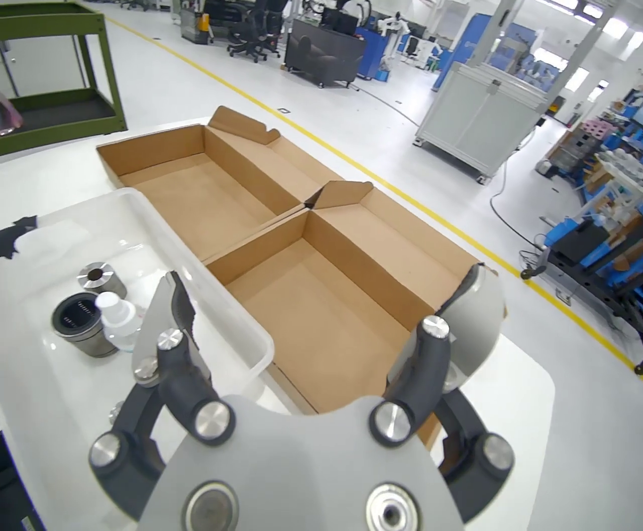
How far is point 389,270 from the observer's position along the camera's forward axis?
376 mm

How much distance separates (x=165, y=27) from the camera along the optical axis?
3.76 meters

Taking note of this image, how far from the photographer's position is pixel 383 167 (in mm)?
2073

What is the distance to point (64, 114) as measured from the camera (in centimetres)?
85.1

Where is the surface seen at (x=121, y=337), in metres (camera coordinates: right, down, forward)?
(-0.169, 0.072, 0.206)

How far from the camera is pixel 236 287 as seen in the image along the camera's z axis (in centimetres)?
36.9

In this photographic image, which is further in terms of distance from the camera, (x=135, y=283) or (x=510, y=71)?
(x=510, y=71)

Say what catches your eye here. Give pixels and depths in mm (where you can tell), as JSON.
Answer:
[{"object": "clear bin", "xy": [76, 236]}, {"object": "white-capped bottle", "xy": [117, 314], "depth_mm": 194}]

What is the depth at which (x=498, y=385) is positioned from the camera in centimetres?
36.2

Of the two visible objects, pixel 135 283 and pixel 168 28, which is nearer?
pixel 135 283

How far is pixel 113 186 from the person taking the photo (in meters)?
0.44

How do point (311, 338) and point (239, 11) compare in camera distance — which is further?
point (239, 11)

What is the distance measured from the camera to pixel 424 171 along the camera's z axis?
7.177 feet

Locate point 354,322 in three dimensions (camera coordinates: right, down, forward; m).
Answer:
(0.064, 0.104, 0.375)

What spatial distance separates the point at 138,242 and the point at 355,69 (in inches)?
164.29

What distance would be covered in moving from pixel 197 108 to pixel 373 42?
11.056ft

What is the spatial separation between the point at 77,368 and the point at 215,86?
296.4 cm

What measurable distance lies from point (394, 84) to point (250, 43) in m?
2.62
